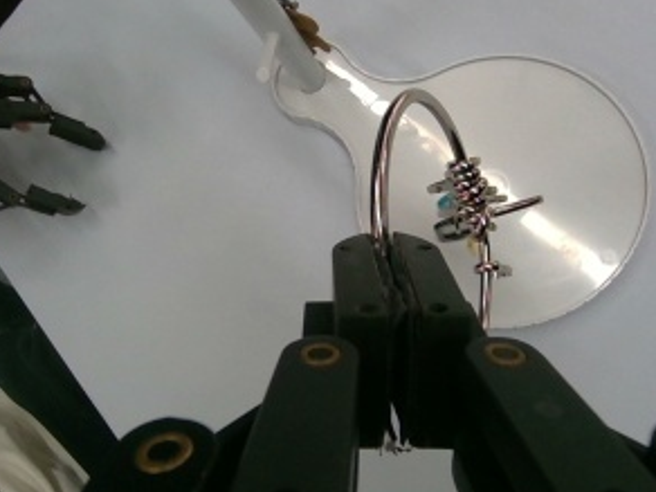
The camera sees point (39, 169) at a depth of 42.8 centimeters.
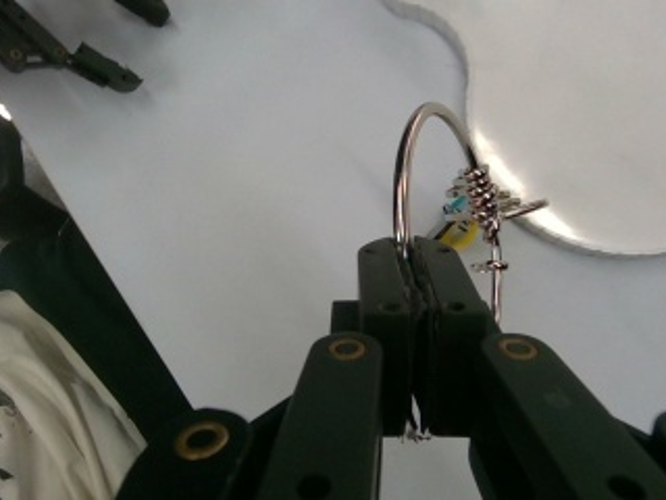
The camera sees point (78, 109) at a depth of 35.6 centimeters.
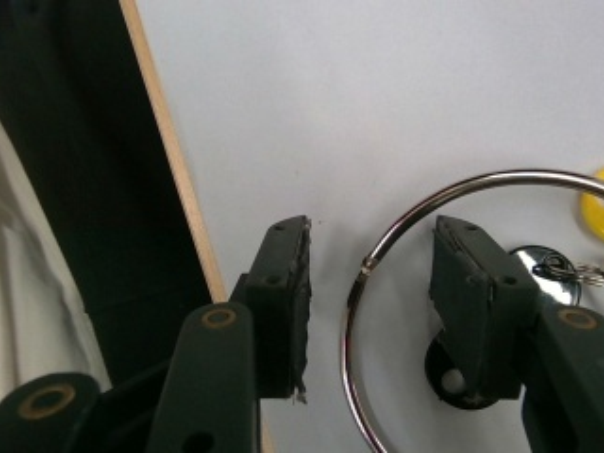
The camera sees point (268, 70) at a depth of 12.4 centimeters.
